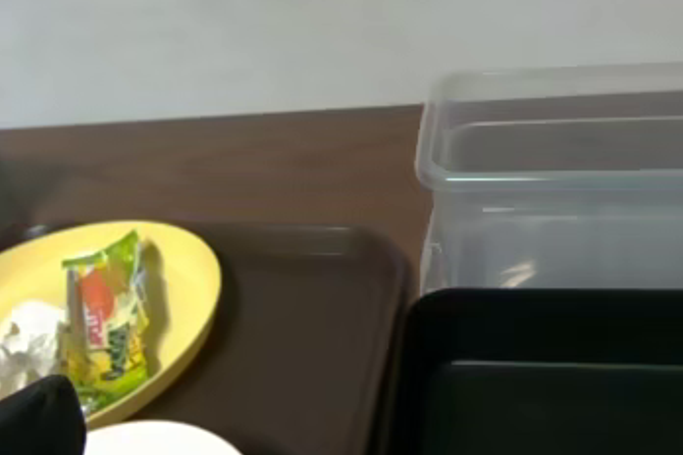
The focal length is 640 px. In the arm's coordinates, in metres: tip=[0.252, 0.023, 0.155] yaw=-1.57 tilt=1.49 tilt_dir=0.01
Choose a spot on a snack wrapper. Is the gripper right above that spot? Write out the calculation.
Snack wrapper: pixel (106, 367)
Where the gripper would land: below the picture
Offset right in the picture ≈ -0.164 m
Offset up in the picture ≈ 0.177 m
Picture right, in the arm's axes = (cos(yaw), sin(yaw)) = (cos(-1.57), sin(-1.57)) = (0.001, -1.000)
Picture up, in the arm's axes = (-sin(yaw), cos(yaw)) = (1.000, 0.001)
Move = offset right × picture right + offset up × picture up = -0.164 × (0.001, -1.000) + 0.177 × (1.000, 0.001) = (0.177, 0.164) m
Goal = tip + move = (0.252, 0.023) + (0.177, 0.164) = (0.429, 0.187) m
Length of the move = √(0.177² + 0.164²) = 0.241 m
Lined up (within 0.02 m)? 0.241 ≥ 0.02, so no
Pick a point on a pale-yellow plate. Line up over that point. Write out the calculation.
Pale-yellow plate: pixel (20, 275)
Where the gripper would land: below the picture
Offset right in the picture ≈ -0.255 m
Offset up in the picture ≈ 0.263 m
Picture right, in the arm's axes = (cos(yaw), sin(yaw)) = (cos(-1.57), sin(-1.57)) = (0.001, -1.000)
Picture up, in the arm's axes = (-sin(yaw), cos(yaw)) = (1.000, 0.001)
Move = offset right × picture right + offset up × picture up = -0.255 × (0.001, -1.000) + 0.263 × (1.000, 0.001) = (0.263, 0.255) m
Goal = tip + move = (0.252, 0.023) + (0.263, 0.255) = (0.515, 0.278) m
Length of the move = √(0.263² + 0.255²) = 0.366 m
Lined up before moving (within 0.02 m)? 0.366 ≥ 0.02, so no
